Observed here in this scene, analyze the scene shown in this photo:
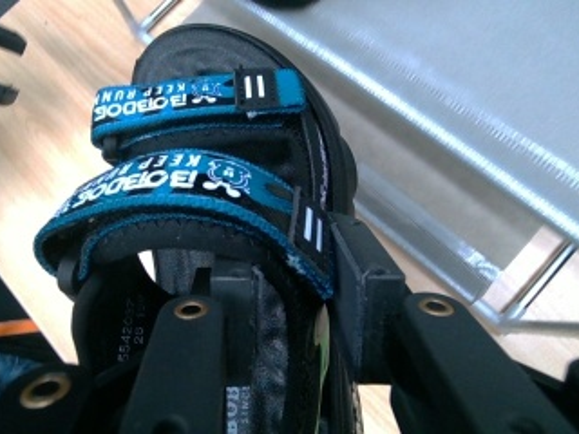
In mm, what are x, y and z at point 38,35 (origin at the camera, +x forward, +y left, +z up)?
(457, 308, 224)

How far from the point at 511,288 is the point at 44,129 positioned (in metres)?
0.50

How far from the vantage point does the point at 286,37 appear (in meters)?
0.21

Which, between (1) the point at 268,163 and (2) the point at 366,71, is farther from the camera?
(2) the point at 366,71

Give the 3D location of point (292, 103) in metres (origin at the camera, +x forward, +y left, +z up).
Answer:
(0.124, -0.001, 0.036)

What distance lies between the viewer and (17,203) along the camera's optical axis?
404 mm

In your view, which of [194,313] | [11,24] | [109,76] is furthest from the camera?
[11,24]

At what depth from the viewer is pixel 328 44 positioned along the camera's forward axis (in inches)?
8.19

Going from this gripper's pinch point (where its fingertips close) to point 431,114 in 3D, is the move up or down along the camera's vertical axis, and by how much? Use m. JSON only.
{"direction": "up", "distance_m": 0.055}

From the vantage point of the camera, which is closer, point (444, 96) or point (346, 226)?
point (346, 226)

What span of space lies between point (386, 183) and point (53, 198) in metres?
0.35

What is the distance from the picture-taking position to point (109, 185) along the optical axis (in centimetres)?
8.5

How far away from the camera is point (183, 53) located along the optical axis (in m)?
0.16

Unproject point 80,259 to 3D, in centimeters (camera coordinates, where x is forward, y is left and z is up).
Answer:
(9.0, 5.0, -1.0)

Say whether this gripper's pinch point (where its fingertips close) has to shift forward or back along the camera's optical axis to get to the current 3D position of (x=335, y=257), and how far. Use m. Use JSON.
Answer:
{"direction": "back", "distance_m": 0.024}

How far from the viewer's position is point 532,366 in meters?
0.34

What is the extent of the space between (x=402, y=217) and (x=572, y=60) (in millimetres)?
191

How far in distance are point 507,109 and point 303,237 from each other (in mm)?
156

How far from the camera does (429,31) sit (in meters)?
0.21

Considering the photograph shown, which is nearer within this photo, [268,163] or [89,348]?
[89,348]

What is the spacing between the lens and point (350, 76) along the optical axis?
0.662 ft

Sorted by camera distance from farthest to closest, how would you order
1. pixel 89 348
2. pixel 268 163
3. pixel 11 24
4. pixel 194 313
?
pixel 11 24 → pixel 268 163 → pixel 89 348 → pixel 194 313

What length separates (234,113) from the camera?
121 mm

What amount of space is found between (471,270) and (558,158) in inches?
7.40

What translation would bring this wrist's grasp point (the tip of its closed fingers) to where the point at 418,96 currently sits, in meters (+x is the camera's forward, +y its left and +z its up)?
(0.084, -0.063, 0.065)

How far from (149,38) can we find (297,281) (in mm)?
437

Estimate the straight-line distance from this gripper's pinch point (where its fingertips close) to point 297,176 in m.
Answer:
0.03
